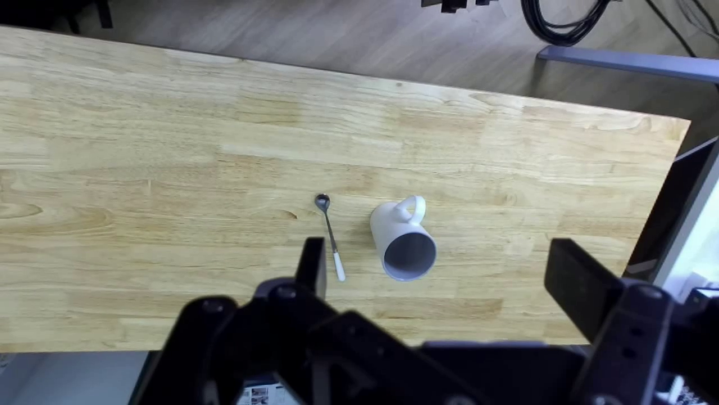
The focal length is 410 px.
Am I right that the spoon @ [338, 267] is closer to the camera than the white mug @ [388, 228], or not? No.
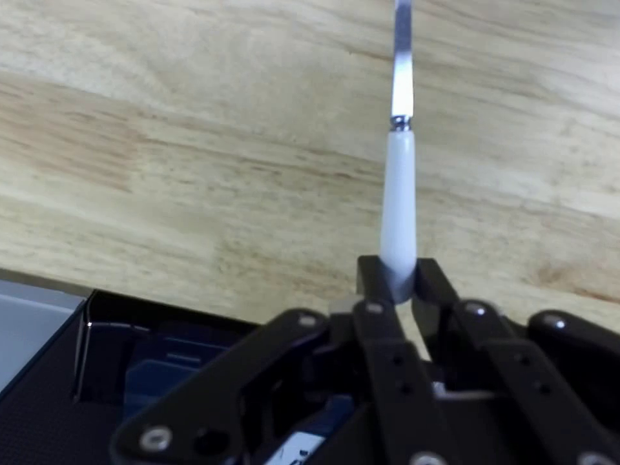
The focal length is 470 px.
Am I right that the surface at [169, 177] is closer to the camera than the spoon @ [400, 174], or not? No.
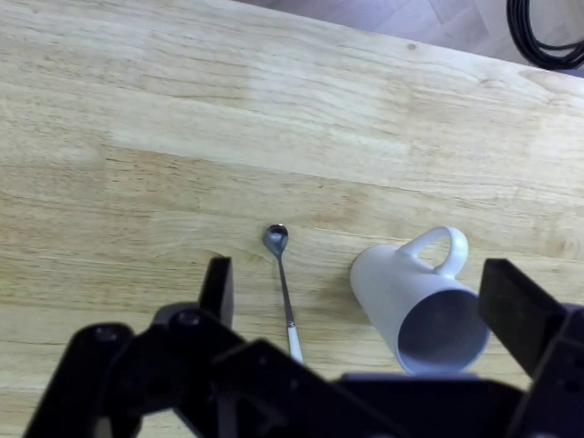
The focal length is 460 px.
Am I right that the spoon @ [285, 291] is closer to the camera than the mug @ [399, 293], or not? No.
